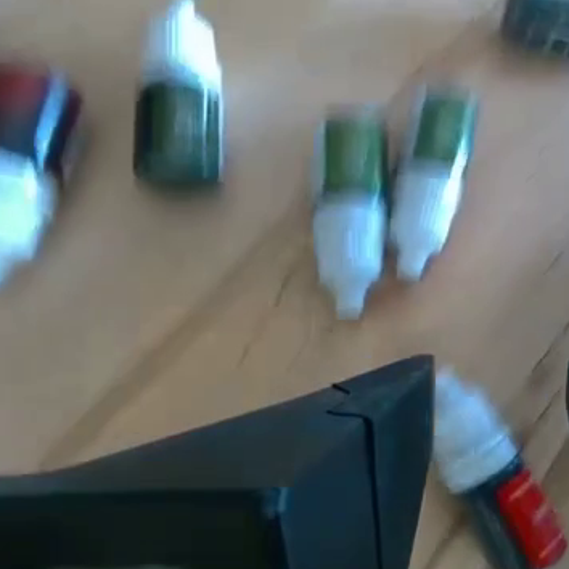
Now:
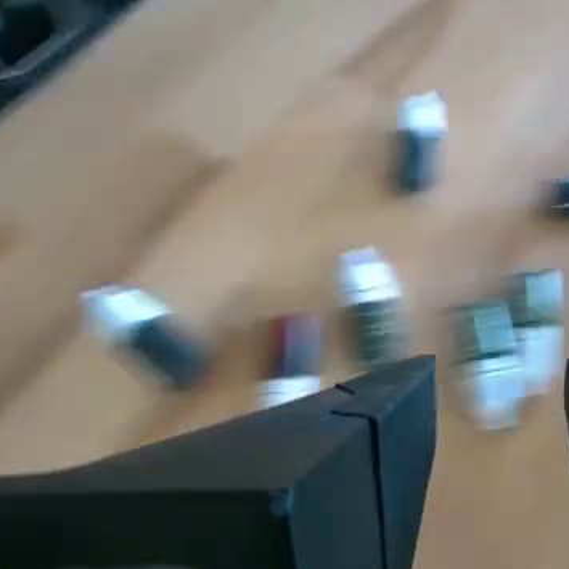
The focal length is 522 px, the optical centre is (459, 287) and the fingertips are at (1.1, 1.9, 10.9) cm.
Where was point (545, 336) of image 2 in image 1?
[458, 183]
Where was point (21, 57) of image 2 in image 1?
out of view
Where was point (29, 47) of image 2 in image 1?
out of view
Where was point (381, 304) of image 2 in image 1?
[201, 83]
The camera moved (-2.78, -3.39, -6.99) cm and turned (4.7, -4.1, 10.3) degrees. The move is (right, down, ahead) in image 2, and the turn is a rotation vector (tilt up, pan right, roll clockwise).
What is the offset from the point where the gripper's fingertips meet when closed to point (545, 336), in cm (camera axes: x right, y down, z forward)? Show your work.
Same point in image 1: (458, 183)
Lens distortion: small
Corrected for the turn = (458, 183) rotated by (-4.7, 4.1, -10.3) degrees = (480, 225)
Shift in y = 225 - 336 = -111 px
Pixels from centre = 225 - 287 = -62 px
Depth = (focal length * move down - pixels from centre * move ahead) / shift = (522 * (-3.39) - (-62) * (-6.99)) / (-111) = (-1769.58 - 433.38) / (-111) = -2202.96 / (-111) = 19.8 cm
Right of the camera = (x - centre x) * depth / focal length = (545 - 459) * 19.8 / 522 = 3.3 cm
Down from the camera = (y - centre y) * depth / focal length = (336 - 287) * 19.8 / 522 = 1.9 cm
From the fingertips = (right, down, depth) - fingertips = (3.3, 1.9, 19.8) - (1.1, 1.9, 10.9) = (2.2, 0.0, 8.9) cm
If I closed now, would that point be between the fingertips? no
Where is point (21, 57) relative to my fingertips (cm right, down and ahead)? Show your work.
Same point in image 1: out of view, so can't triangulate
Depth by eye ≈ 21.9 cm
Right of the camera ≈ -18.6 cm
Down from the camera ≈ -9.8 cm
From the fingertips = (right, down, depth) - fingertips = (-18.6, -9.8, 21.9) - (1.1, 1.9, 10.9) = (-19.7, -11.7, 11.0) cm
If I closed now, would that point be between the fingertips? no
